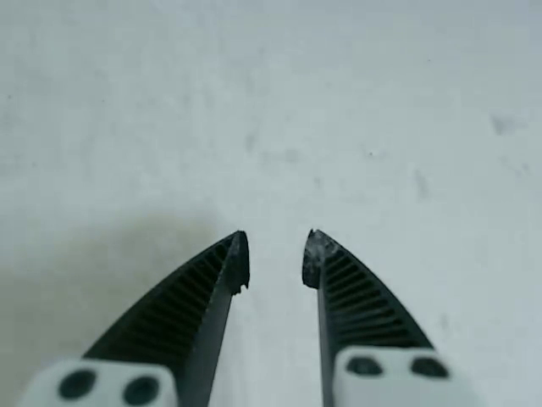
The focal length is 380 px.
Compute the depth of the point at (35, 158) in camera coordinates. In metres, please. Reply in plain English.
The point at (35, 158) appears at a camera distance of 0.148 m.
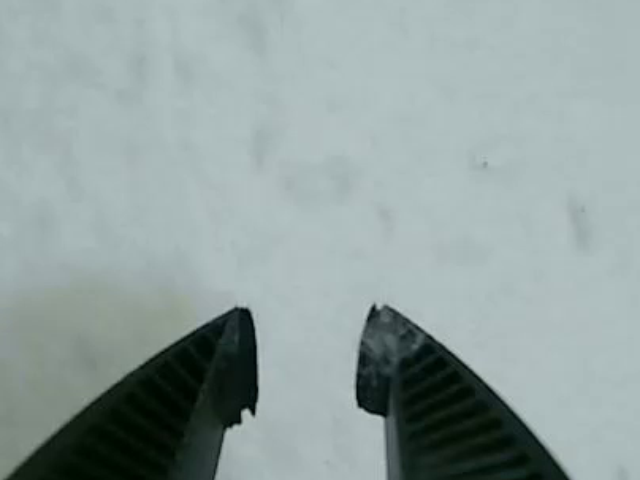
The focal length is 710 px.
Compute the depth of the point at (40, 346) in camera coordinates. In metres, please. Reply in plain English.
The point at (40, 346) appears at a camera distance of 0.153 m.
